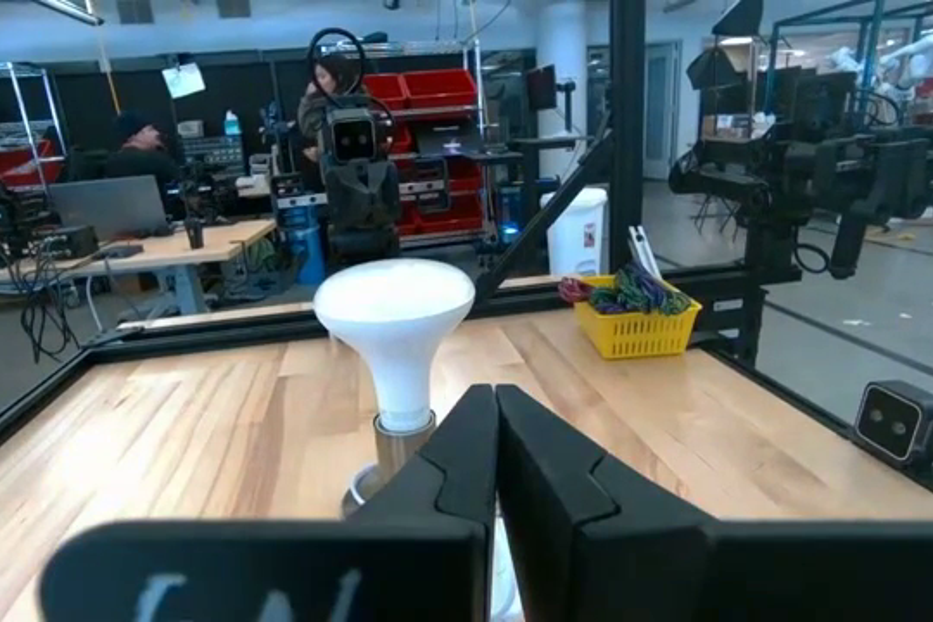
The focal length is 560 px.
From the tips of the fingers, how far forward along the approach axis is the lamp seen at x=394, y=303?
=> About 193mm along the axis.
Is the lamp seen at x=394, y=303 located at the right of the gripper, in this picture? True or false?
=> false
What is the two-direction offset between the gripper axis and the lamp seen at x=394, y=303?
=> It's 39mm left and 42mm down.
